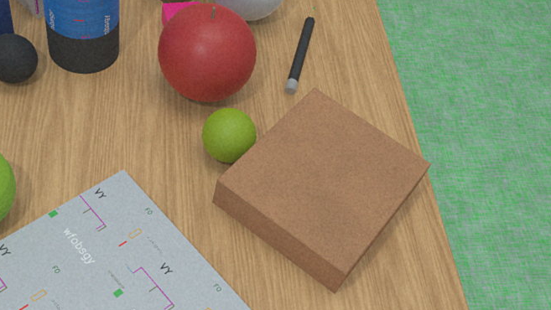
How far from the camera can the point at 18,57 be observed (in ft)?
1.66

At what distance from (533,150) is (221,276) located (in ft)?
4.44

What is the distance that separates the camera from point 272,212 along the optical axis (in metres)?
0.47

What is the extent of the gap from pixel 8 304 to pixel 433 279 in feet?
0.98

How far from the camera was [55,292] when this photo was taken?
1.370 ft

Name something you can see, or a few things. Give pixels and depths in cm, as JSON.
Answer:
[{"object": "ball", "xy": [11, 58], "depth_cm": 50.2}, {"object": "box", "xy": [320, 187], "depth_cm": 48.8}]

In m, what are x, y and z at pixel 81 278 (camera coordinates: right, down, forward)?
(-0.128, 0.081, 0.427)

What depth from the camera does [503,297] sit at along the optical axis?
1.36 metres

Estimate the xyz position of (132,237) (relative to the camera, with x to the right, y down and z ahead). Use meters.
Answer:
(-0.100, 0.057, 0.452)

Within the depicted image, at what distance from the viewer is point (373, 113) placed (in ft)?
1.93

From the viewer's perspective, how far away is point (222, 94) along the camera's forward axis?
52.8 centimetres

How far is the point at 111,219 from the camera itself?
45.7 cm

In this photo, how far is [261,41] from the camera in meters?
0.62
